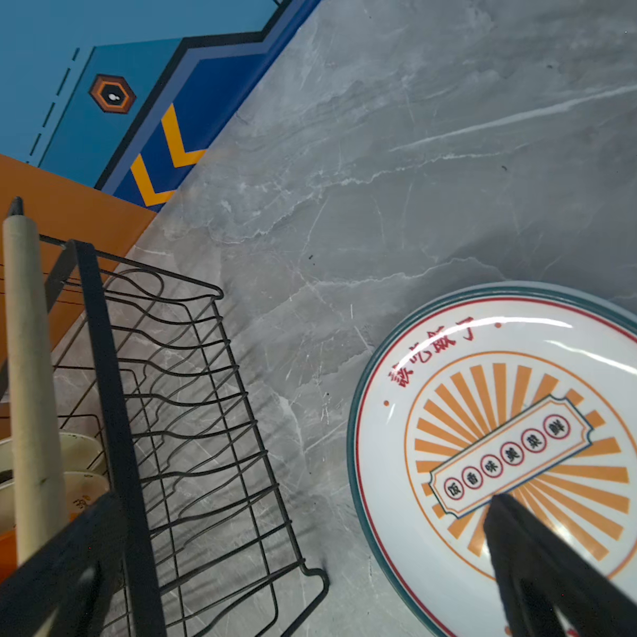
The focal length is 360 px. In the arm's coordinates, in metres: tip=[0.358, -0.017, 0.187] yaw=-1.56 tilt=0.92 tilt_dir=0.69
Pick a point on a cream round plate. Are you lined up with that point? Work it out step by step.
Cream round plate: pixel (525, 392)
Where the gripper would land if lowered straight down: (464, 443)
Offset right in the picture ≈ 0.033 m
Offset up in the picture ≈ 0.027 m
Picture right, in the arm's axes = (cos(yaw), sin(yaw)) = (cos(-1.56), sin(-1.56)) = (0.011, -1.000)
Picture up, in the arm's axes = (-sin(yaw), cos(yaw)) = (1.000, 0.011)
Move = offset right × picture right + offset up × picture up = 0.033 × (0.011, -1.000) + 0.027 × (1.000, 0.011) = (0.027, -0.033) m
Target = tip + move = (0.358, -0.017) + (0.027, -0.033) = (0.385, -0.050) m
Length of the move = √(0.027² + (-0.033)²) = 0.043 m
Lined up (within 0.02 m)? 0.043 ≥ 0.02, so no
